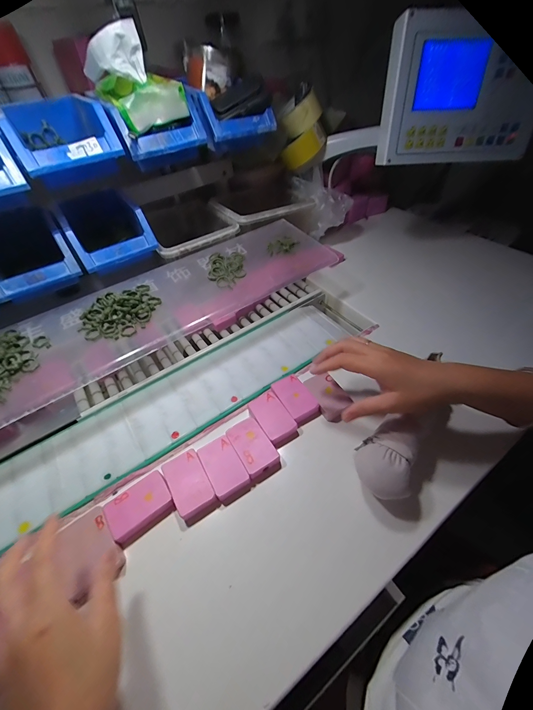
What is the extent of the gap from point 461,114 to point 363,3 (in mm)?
505

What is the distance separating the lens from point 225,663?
10.66 inches

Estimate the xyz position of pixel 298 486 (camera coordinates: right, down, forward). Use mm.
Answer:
(39, 162, 356)

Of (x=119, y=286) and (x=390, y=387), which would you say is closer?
(x=390, y=387)

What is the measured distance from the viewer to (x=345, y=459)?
36.4 centimetres

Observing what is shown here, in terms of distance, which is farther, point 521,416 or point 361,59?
point 361,59

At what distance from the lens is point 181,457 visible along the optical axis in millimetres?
371

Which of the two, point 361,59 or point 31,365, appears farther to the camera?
point 361,59

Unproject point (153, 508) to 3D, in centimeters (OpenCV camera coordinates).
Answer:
(-12.9, 17.6, 33.5)

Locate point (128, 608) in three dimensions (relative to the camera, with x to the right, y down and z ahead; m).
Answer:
(-0.135, 0.249, 0.286)

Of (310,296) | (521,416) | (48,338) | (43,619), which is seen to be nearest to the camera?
(43,619)

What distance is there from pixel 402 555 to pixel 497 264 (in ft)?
2.408

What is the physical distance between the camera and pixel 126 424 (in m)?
0.417

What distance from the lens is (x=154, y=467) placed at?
0.378 m

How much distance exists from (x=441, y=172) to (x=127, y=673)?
920 millimetres

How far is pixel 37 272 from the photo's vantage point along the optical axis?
0.438 m

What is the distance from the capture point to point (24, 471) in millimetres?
380

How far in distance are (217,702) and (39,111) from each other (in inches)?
29.85

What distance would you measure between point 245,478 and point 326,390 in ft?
0.543

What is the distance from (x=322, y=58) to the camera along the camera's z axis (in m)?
0.791

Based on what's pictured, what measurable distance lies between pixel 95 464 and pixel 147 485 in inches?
3.40

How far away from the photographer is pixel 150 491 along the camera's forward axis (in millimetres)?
347

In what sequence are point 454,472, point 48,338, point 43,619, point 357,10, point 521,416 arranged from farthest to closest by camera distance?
point 357,10
point 48,338
point 454,472
point 521,416
point 43,619
